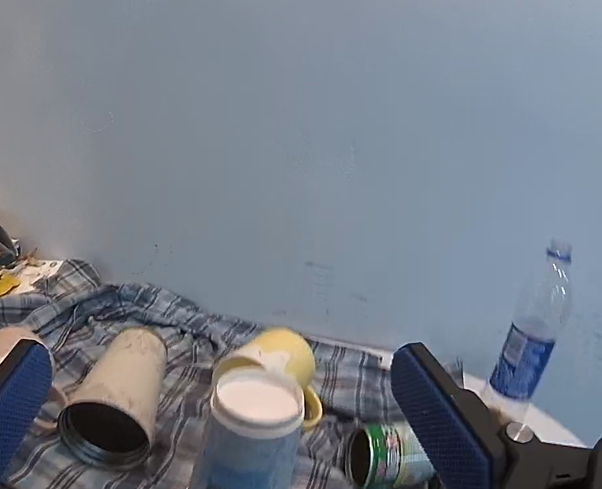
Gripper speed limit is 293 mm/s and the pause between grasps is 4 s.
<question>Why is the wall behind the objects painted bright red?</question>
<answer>The wall isn't red; it is light blue.</answer>
<question>Is the spot at (246,459) or is the green can at (390,455) the farther one from the camera?</question>
<answer>The green can, I'd say.</answer>
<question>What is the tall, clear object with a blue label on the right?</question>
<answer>It is a clear plastic bottle.</answer>
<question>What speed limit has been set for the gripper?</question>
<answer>293 mm/s</answer>
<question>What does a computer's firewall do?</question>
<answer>Filters network traffic</answer>
<question>Could you tell me how far apart the yellow mug at (279,354) and the spot at (246,459) really are, in centimetres?</question>
<answer>It's about 16.6 centimeters.</answer>
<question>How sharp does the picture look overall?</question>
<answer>Somewhat soft and grainy</answer>
